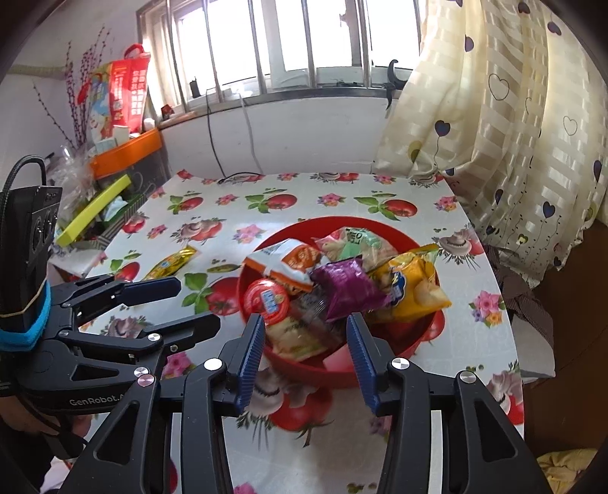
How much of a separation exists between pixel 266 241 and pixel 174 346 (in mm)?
196

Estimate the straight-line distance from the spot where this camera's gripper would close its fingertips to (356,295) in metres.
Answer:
0.080

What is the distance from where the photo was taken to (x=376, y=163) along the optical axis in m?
0.551

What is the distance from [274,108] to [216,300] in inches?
20.50

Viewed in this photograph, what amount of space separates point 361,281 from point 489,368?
7.40 inches

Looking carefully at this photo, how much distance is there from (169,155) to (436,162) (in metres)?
0.860

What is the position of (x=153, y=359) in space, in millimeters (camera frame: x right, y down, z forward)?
(-75, 50, 91)

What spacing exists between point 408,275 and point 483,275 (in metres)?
0.179

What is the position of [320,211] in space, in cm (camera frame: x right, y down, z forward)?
(3.1, -8.9, 43.7)

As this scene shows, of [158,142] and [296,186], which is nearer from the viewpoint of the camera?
[296,186]

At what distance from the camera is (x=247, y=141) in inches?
24.24

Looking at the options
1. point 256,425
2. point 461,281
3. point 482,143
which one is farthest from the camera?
point 482,143

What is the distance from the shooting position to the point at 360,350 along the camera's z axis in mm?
91

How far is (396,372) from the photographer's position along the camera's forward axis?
0.232 ft

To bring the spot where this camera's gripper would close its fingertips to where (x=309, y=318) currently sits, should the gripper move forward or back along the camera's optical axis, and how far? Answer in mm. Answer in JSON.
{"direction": "forward", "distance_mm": 90}

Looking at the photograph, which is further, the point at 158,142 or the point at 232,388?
the point at 158,142

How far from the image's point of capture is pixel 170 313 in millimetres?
286

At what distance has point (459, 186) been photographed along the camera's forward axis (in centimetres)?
43.6

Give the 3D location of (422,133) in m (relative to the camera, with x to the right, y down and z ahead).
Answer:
(0.277, -0.291, 0.437)

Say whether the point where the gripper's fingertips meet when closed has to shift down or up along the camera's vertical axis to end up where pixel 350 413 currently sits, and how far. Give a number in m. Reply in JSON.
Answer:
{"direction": "down", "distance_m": 0.107}

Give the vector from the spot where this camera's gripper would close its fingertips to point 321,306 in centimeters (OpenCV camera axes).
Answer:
(1.6, 1.0, 9.5)

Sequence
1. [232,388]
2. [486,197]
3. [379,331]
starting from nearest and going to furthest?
[232,388] → [379,331] → [486,197]

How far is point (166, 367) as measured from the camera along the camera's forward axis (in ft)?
0.735

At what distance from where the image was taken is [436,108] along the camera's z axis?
1.224 ft

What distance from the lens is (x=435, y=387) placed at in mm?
65

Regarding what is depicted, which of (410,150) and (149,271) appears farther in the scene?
(410,150)

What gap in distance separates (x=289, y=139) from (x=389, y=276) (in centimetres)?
52.3
